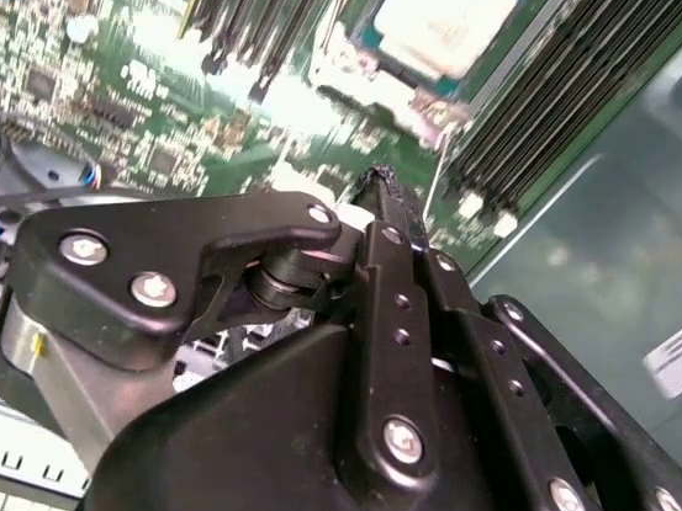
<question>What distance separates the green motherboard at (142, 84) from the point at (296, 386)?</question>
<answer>The distance is about 18.2 centimeters.</answer>
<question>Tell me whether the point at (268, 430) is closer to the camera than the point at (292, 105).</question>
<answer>yep</answer>
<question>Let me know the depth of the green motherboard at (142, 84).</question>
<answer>Roughly 20.9 centimeters from the viewpoint.</answer>
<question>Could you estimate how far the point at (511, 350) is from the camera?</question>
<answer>9.9 centimeters, roughly.</answer>
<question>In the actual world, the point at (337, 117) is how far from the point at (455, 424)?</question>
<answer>Just about 16.1 centimeters.</answer>
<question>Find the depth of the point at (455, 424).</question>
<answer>About 8.3 centimeters from the camera.</answer>
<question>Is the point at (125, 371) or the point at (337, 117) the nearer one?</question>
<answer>The point at (125, 371) is closest.</answer>
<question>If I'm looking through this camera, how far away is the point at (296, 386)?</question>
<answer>It's 7.5 centimeters away.</answer>
